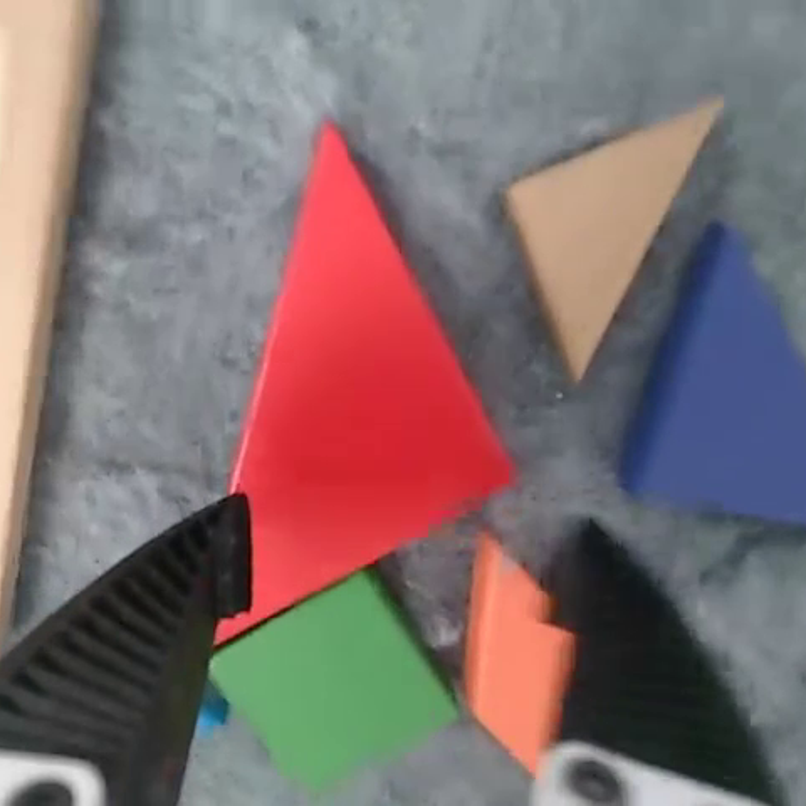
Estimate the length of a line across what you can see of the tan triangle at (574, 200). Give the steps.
Actual span ≈ 2.2 cm
Endpoints: (527, 176), (651, 240)
Span in the image = √((651 - 527)² + (240 - 176)²) = 140 px
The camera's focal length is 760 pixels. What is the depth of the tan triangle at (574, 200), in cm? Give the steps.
Depth = focal length · actual span / span in the image = 760 · 2.2 / 140 = 11.9 cm
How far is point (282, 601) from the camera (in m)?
0.138
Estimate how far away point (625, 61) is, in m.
0.122
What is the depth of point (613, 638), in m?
0.092
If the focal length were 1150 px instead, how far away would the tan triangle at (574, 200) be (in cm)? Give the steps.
Depth = focal length · actual span / span in the image = 1150 · 2.2 / 140 = 18.1 cm
